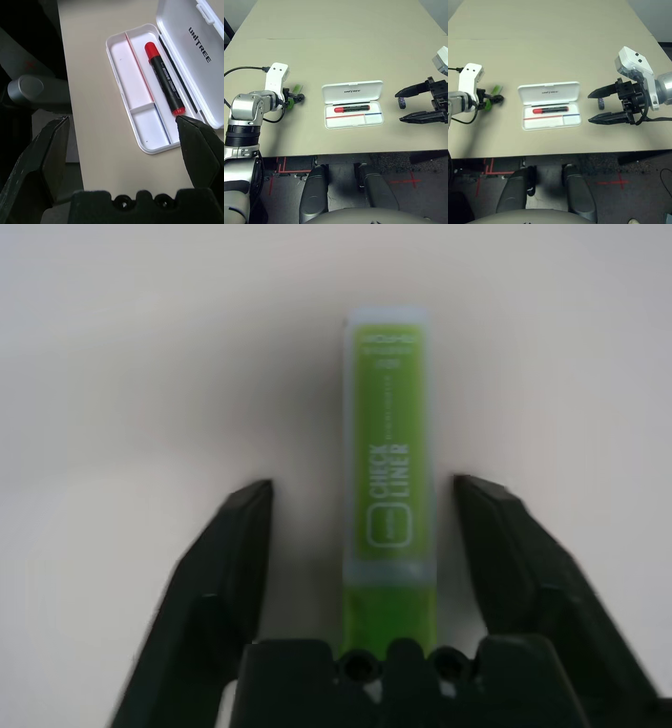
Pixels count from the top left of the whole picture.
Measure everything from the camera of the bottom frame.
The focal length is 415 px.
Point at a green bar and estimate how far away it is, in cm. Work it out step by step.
Position in the image: (389, 454)
Opposite edges: (347, 483), (431, 484)
Apparent size = sqrt((431 - 347)^2 + (484 - 483)^2) = 84 px
Real size: about 2.1 cm
Distance from the camera = focal length * real size / apparent size = 415 * 2.1 / 84 = 10.4 cm
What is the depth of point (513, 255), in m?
0.126
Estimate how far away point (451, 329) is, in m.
0.125
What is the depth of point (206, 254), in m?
0.128
